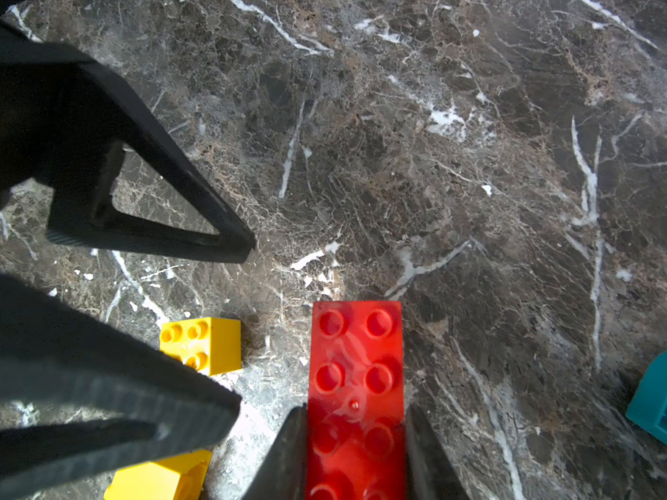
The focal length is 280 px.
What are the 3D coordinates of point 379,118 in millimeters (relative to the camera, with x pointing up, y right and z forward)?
(100, 38, 234)

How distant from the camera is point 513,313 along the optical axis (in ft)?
0.595

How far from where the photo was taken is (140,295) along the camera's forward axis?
228mm

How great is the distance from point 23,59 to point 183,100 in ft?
0.673

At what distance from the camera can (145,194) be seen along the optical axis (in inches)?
9.87

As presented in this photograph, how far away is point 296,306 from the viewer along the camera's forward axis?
0.206m

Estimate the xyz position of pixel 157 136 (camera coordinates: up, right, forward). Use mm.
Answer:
(40, -67, 115)

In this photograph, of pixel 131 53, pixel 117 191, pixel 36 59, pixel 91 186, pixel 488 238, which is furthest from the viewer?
pixel 131 53

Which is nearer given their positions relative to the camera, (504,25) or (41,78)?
(41,78)

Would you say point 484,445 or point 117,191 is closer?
point 484,445

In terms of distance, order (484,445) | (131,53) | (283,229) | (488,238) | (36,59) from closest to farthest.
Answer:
(36,59) < (484,445) < (488,238) < (283,229) < (131,53)

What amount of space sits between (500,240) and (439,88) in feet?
0.417

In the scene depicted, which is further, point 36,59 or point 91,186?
point 91,186

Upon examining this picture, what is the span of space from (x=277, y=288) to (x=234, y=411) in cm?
14.5

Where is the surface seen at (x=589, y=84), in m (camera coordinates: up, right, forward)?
(0.120, 0.200, 0.213)

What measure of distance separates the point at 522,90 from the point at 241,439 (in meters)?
0.317

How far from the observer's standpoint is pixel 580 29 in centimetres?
22.5

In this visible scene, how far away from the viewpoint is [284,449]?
72 millimetres

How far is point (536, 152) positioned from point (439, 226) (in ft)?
0.299

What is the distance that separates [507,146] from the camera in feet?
0.691

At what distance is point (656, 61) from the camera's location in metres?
0.209

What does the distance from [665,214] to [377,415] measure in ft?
0.800

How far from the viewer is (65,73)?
0.099m
